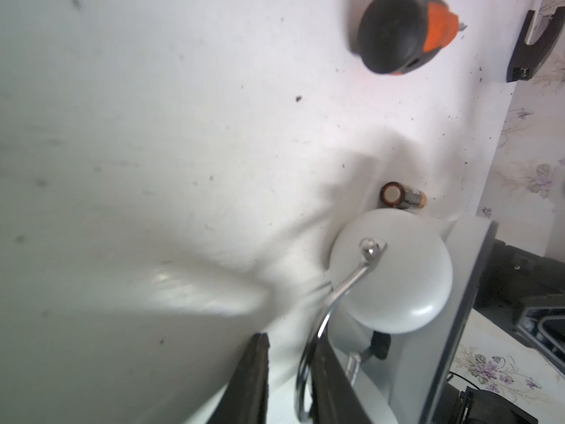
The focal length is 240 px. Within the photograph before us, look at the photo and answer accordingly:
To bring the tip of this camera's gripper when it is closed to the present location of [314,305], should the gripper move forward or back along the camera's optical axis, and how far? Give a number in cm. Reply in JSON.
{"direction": "forward", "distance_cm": 2.4}

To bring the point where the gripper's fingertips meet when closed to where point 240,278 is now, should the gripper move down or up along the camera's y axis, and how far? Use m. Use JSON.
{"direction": "up", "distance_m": 0.028}

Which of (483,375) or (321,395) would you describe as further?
(483,375)

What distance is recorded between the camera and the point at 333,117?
88mm

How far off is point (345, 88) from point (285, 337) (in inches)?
4.04

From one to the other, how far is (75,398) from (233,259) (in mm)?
45

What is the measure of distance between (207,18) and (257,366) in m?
0.09

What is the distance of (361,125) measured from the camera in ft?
0.34

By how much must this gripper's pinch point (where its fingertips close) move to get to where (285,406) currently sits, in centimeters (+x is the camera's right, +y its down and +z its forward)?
(-0.2, 4.6, 3.0)

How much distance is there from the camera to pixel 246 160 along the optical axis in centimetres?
6.8

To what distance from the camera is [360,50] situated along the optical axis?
0.08 m

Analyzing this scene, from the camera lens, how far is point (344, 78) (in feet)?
0.29

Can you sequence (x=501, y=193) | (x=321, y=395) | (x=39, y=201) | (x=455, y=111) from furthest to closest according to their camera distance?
(x=501, y=193) > (x=455, y=111) > (x=321, y=395) > (x=39, y=201)

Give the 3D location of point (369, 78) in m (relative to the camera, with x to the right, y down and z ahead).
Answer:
(0.036, -0.052, 0.097)

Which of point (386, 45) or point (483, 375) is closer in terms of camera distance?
point (386, 45)

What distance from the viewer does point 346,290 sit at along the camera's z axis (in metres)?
0.10

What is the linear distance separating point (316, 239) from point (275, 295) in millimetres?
28

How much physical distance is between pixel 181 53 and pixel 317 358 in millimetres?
88

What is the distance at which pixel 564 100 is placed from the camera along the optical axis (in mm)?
476

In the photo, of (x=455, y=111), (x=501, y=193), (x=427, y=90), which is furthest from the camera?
(x=501, y=193)

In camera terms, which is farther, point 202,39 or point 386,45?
point 386,45

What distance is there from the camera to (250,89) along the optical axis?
0.206 feet

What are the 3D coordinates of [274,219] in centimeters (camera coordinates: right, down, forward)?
(-0.3, 0.2, 8.3)

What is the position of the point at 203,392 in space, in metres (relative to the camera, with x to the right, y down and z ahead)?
(-0.027, 0.058, 0.083)

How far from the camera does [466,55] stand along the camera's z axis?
18.7 centimetres

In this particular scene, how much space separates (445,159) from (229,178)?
0.775 ft

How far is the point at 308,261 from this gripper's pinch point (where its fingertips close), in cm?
3.1
